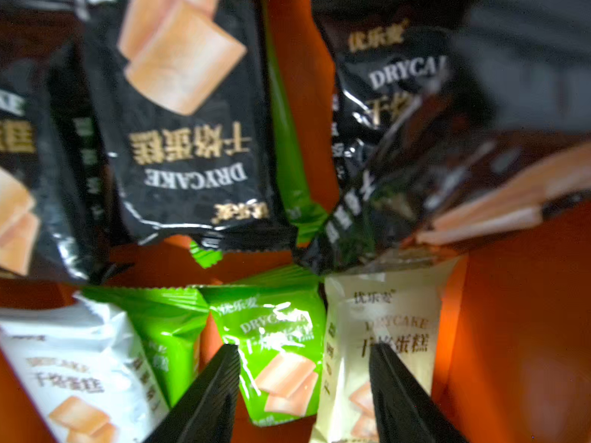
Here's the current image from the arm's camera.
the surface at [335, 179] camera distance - 101 mm.
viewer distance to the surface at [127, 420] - 99 mm.
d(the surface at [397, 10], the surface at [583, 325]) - 96 mm.
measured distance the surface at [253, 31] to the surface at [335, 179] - 54 mm.
